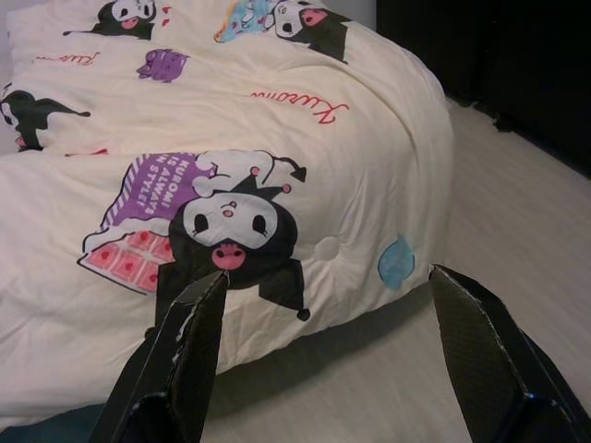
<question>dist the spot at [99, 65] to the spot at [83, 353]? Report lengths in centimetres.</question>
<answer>56.2 cm</answer>
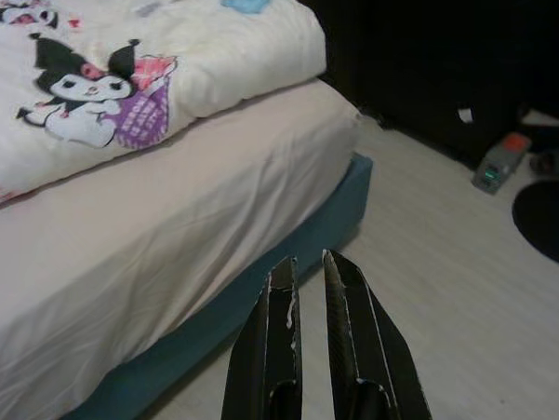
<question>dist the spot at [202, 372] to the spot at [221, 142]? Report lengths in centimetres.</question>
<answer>51.9 cm</answer>
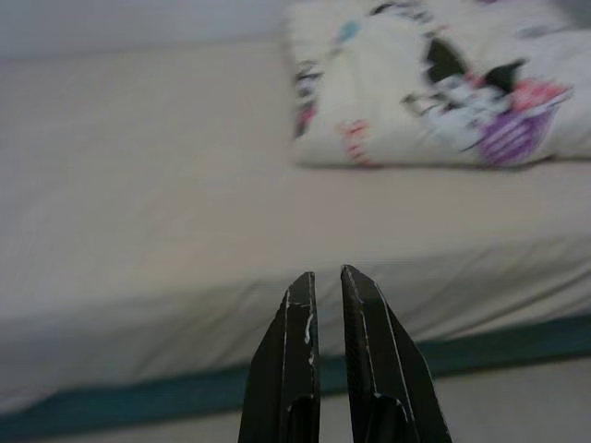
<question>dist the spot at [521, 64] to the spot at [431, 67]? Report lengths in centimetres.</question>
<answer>14.2 cm</answer>
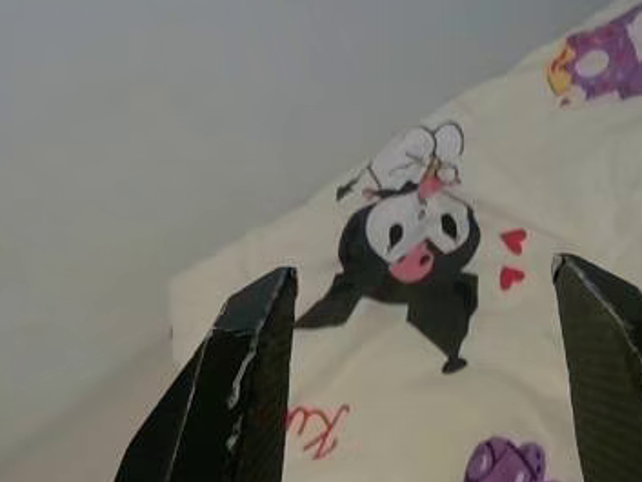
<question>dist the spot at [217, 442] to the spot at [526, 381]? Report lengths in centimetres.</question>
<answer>42.6 cm</answer>
